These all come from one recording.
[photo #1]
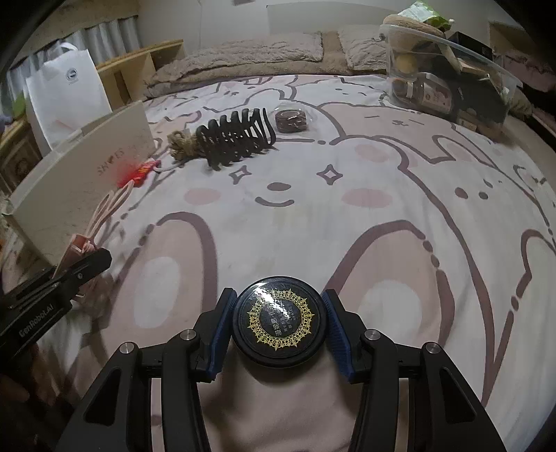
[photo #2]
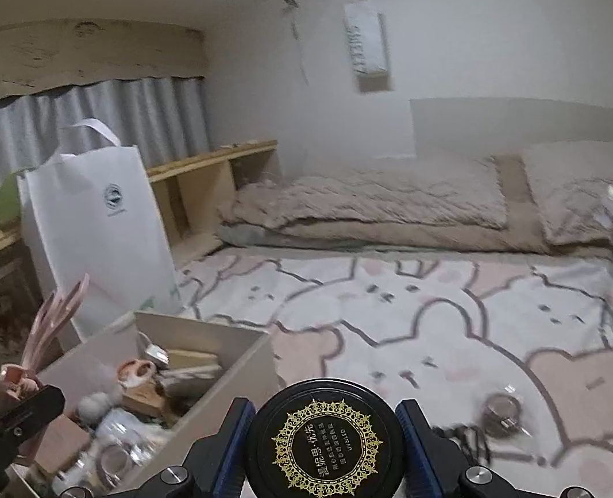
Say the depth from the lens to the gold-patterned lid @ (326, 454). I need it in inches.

approximately 3.4 inches

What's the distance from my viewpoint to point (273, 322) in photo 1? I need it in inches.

approximately 3.7 inches

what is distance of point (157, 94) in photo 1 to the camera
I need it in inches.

approximately 28.8 inches

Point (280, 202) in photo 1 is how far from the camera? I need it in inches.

approximately 7.7 inches

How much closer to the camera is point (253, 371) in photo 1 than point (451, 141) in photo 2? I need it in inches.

41.5 inches

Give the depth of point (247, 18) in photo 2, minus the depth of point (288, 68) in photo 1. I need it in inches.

26.1 inches

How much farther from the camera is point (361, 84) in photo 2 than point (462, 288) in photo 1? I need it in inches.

44.1 inches

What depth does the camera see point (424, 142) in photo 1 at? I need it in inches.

approximately 10.2 inches

